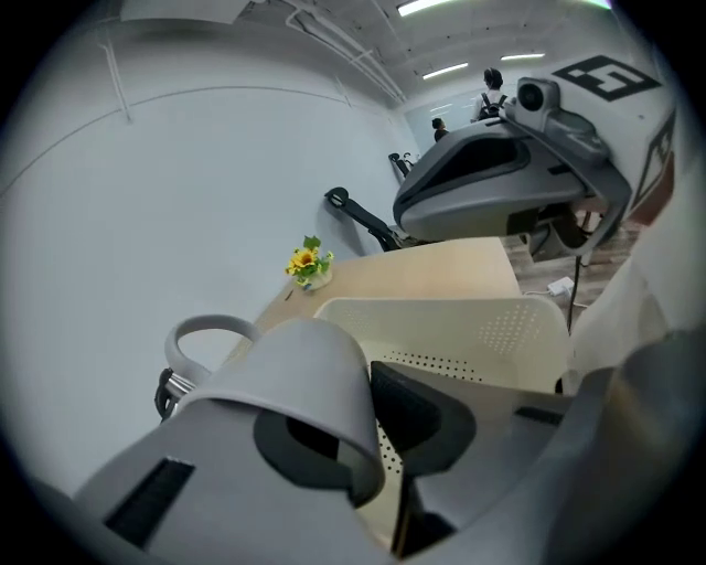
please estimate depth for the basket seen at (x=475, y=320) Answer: 0.215m
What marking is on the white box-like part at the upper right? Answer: A black-and-white square marker
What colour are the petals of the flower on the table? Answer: Yellow
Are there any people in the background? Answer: Yes, people can be seen in the background near the top of the photo.
